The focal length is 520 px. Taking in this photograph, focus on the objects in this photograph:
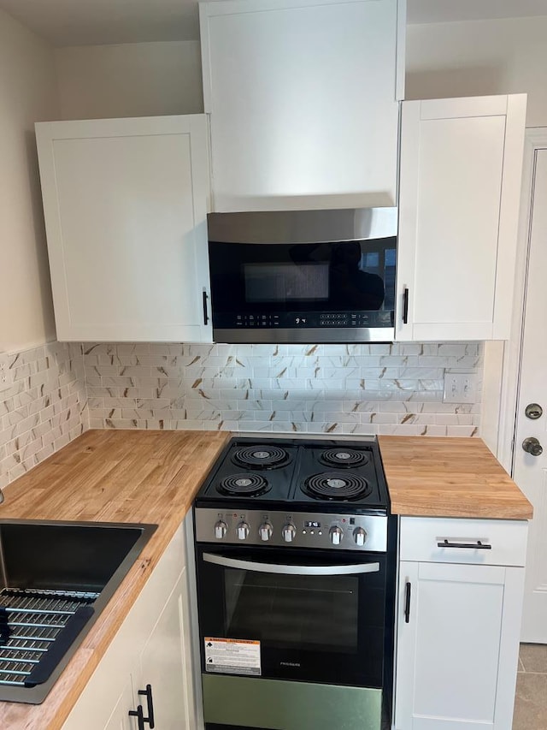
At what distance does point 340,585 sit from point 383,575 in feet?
0.47

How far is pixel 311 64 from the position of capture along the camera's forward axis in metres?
1.73

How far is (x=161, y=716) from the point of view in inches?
56.7

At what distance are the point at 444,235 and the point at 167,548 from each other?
134 centimetres

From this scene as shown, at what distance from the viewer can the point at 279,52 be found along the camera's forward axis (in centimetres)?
173

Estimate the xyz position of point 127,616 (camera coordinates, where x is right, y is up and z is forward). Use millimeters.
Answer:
(-332, -573, 1187)

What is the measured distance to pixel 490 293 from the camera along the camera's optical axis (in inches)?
70.3

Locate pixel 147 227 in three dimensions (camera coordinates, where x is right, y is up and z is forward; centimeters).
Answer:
(-45, 49, 187)

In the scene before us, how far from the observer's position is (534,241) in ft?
6.91

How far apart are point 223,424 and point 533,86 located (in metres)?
1.81

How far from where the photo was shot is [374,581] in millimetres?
1675

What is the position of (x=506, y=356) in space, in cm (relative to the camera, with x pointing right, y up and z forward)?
(98, 4, 218)

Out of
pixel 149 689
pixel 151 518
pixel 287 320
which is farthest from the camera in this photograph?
pixel 287 320

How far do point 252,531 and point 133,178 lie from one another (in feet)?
4.21

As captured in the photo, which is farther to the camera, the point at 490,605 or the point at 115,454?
the point at 115,454

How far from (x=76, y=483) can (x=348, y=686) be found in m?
1.15

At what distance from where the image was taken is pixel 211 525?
1.73 m

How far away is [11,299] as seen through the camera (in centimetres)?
181

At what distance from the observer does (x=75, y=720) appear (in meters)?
0.94

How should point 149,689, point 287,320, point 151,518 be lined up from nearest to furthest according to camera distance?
point 149,689
point 151,518
point 287,320

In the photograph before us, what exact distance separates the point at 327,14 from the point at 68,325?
140cm

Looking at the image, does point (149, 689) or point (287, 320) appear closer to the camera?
point (149, 689)

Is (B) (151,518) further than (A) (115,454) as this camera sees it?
No
